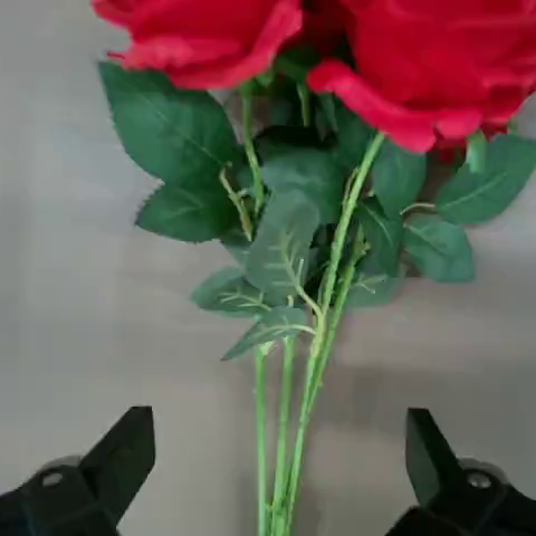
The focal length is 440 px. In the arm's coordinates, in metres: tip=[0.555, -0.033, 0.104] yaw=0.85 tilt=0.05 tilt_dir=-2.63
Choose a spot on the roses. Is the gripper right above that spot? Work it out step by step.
Roses: pixel (336, 50)
Spot straight below the gripper: (303, 339)
Error right in the image ≈ 0.019 m
Error up in the image ≈ 0.130 m
Image right, in the arm's axes = (cos(yaw), sin(yaw)) = (cos(0.85), sin(0.85)) = (0.660, 0.751)
Image up, in the arm's axes = (-sin(yaw), cos(yaw)) = (-0.751, 0.660)
Move = error right × image right + error up × image up = 0.019 × (0.660, 0.751) + 0.130 × (-0.751, 0.660) = (-0.085, 0.100) m
Goal = tip + move = (0.555, -0.033) + (-0.085, 0.100) = (0.470, 0.067) m
Length of the move = √((-0.085)² + 0.100²) = 0.131 m
Lined up (within 0.02 m)? 0.131 ≥ 0.02, so no
